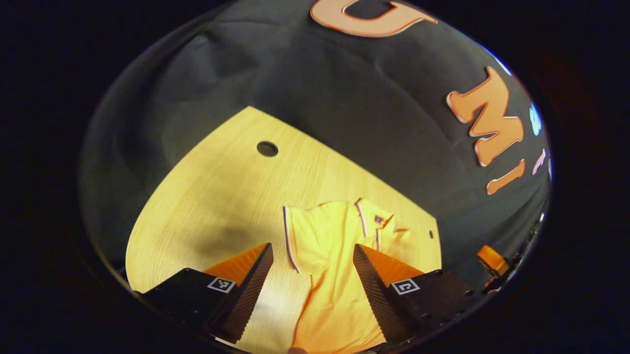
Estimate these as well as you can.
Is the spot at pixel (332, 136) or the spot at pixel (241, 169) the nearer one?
the spot at pixel (241, 169)

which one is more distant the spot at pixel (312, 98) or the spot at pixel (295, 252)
the spot at pixel (312, 98)

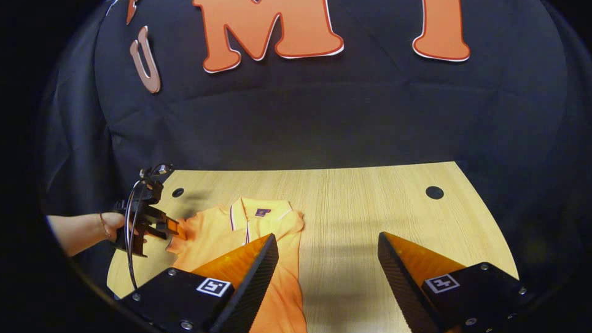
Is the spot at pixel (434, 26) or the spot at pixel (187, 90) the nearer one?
the spot at pixel (434, 26)

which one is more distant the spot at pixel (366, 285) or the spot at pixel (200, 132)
the spot at pixel (200, 132)

